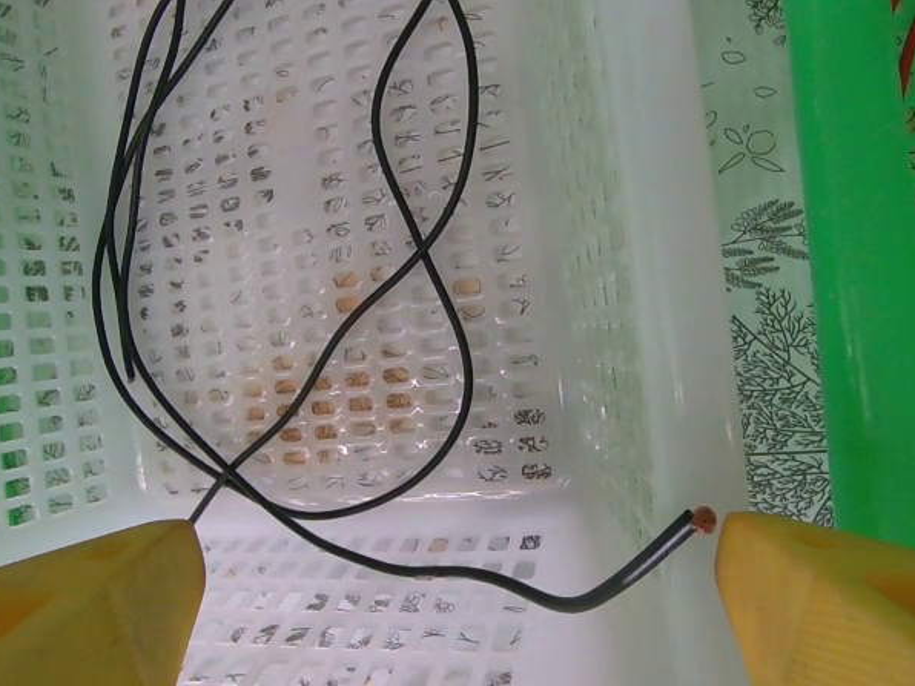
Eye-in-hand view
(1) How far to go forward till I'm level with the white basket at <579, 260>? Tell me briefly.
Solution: 4.1 inches ahead.
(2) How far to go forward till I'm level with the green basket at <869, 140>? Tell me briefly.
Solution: 1.2 inches ahead.
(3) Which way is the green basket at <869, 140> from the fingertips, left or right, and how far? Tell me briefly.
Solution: Probably 2.7 inches to the right.
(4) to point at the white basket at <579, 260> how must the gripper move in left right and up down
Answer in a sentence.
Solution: The move is 1.5 inches to the right and 0.4 inches up.
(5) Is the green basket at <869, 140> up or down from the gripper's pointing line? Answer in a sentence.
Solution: In the gripper frame, the vertical direction toward the green basket at <869, 140> is up.
